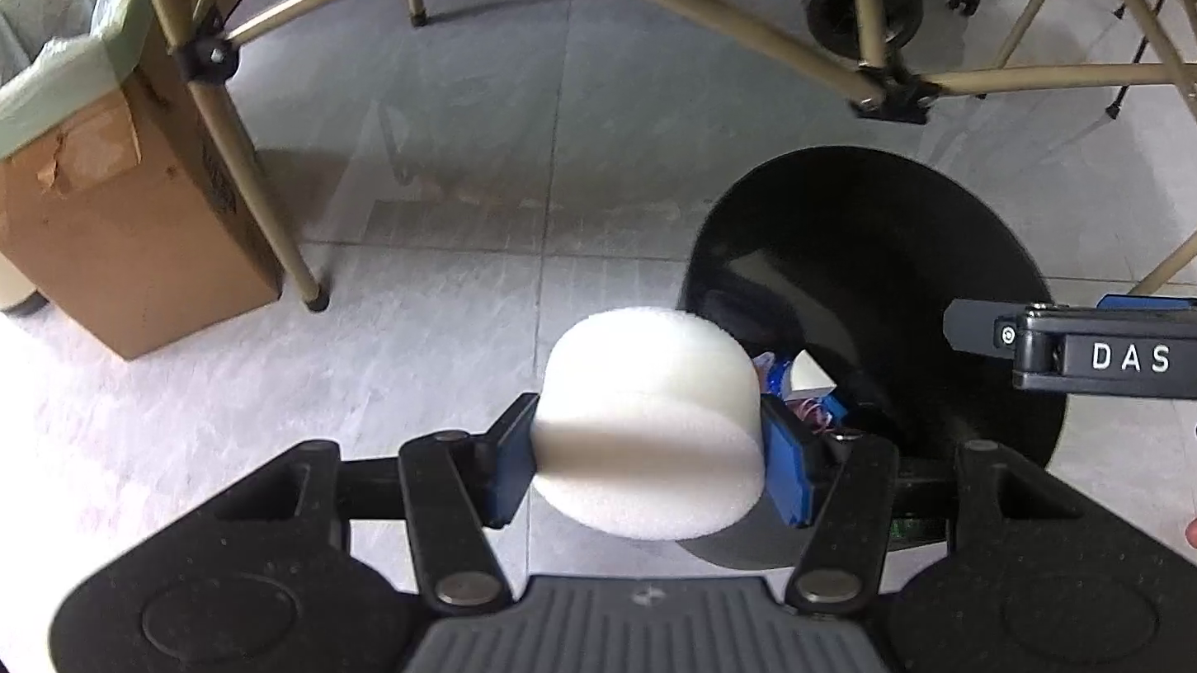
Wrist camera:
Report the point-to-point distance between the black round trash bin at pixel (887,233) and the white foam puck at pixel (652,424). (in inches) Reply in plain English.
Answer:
Close to 12.0 inches.
